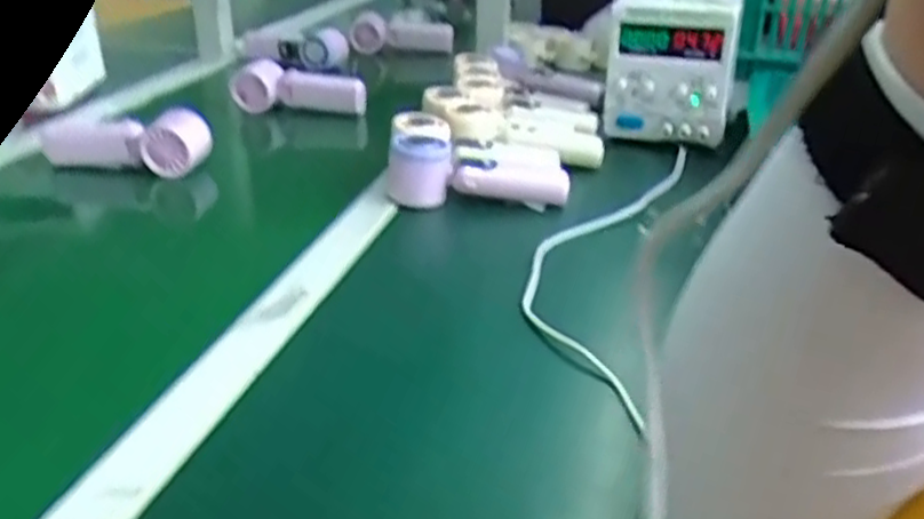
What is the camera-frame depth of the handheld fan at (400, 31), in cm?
149.2
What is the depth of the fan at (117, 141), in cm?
88.2
